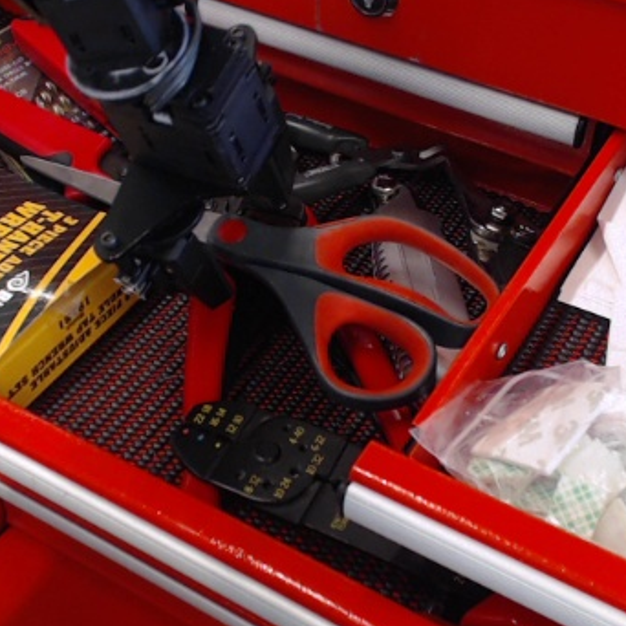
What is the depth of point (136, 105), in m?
0.339
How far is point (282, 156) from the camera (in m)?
0.417
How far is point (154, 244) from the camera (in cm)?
36.9
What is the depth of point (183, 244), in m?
0.371
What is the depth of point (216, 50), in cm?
33.0
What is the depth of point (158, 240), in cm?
37.0
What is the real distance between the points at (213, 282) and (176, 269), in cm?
2.3
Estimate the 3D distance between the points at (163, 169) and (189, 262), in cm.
3.2
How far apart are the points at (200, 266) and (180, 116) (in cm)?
6.5
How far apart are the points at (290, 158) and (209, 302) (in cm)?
6.7
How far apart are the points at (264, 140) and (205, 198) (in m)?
0.027
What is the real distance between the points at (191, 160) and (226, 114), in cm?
3.0
